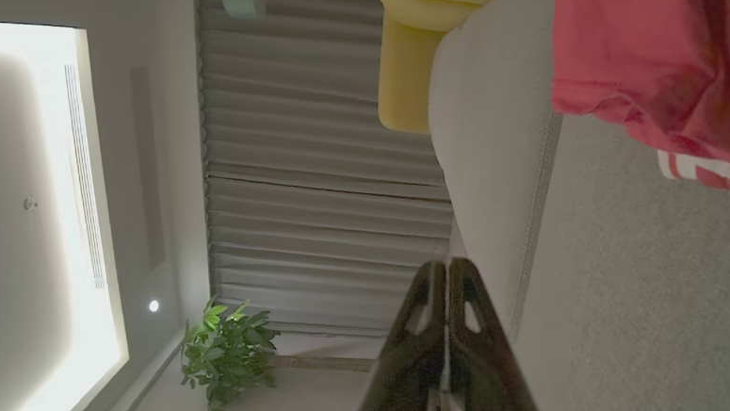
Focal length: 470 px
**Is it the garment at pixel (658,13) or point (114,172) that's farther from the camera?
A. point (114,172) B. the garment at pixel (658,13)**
A

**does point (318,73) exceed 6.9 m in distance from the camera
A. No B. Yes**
A

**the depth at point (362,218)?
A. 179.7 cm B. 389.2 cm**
B

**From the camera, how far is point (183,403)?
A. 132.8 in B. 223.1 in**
A

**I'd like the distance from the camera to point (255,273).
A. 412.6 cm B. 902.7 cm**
A

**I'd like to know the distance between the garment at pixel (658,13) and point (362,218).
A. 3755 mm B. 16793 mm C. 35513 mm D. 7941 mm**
A

